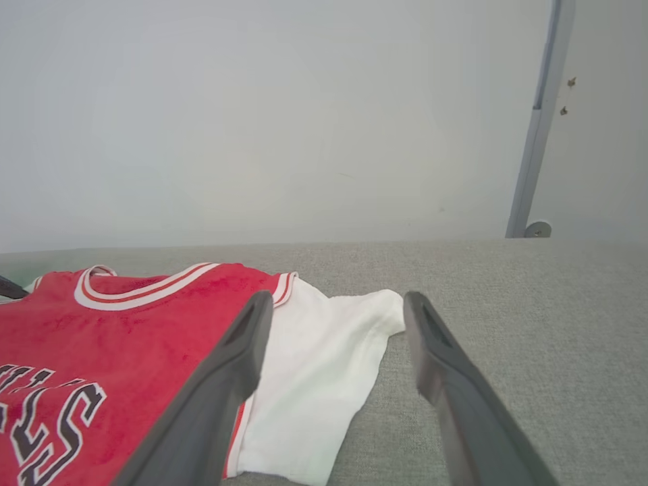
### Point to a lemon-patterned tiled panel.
I can't spot any lemon-patterned tiled panel.

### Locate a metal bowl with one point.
I'd need a view that shows the metal bowl, and this one doesn't.

### Point to the grey vertical post, then give the depth in millimetres.
(x=539, y=136), 457 millimetres

### Where in the image do you see a pale wall, and how far from the camera (in millimetres)?
(x=307, y=121), 448 millimetres

